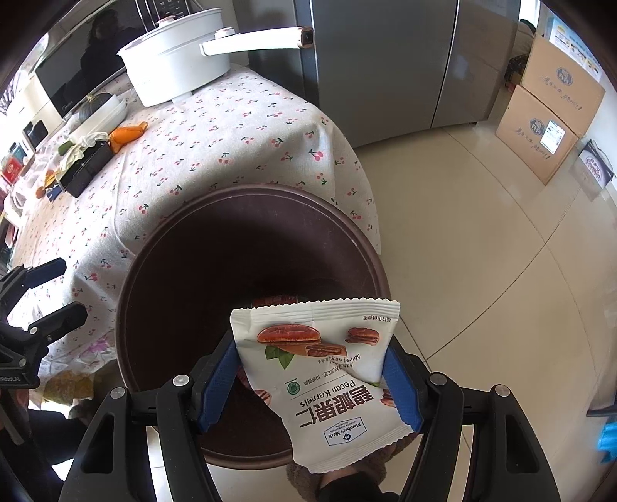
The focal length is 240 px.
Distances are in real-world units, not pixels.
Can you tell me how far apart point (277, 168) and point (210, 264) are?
0.488 feet

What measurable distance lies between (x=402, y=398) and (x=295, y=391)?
5.3 cm

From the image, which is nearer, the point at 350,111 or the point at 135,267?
the point at 135,267

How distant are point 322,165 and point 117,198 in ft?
0.826

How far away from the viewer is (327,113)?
0.436 metres

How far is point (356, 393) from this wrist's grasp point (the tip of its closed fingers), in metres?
0.040

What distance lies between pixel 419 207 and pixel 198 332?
21.64 inches

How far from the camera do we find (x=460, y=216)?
1.708 feet

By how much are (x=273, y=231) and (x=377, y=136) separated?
48.5 centimetres

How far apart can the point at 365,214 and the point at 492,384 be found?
1.525ft

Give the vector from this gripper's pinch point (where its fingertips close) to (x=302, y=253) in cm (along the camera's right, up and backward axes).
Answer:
(-1.1, 5.9, -16.1)

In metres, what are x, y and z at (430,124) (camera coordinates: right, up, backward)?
(0.391, 0.477, -0.587)

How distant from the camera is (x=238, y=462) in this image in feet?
0.419

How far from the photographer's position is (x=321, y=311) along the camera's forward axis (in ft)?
0.341

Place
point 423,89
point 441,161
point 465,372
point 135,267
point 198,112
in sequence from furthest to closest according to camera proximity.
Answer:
point 441,161 > point 423,89 > point 465,372 > point 198,112 > point 135,267

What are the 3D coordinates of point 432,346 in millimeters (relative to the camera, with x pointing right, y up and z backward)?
(246, -149, -416)

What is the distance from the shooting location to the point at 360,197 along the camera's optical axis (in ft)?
1.068

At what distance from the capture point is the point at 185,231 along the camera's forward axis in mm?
232

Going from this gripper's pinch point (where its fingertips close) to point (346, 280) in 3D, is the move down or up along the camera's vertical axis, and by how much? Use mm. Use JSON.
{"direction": "up", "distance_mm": 28}

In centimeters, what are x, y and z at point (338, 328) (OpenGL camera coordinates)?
(1.3, -2.5, -10.4)

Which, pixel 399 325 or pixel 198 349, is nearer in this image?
pixel 198 349

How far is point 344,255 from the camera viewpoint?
0.222 metres

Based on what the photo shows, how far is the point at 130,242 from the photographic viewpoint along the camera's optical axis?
0.199 m

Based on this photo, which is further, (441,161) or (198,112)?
(441,161)

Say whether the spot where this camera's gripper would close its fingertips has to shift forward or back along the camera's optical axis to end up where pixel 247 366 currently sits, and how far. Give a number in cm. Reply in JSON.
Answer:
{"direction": "back", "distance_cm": 2.4}

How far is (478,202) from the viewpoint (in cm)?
53.6

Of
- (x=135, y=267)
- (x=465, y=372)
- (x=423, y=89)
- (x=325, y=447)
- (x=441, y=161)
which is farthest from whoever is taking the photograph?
(x=441, y=161)
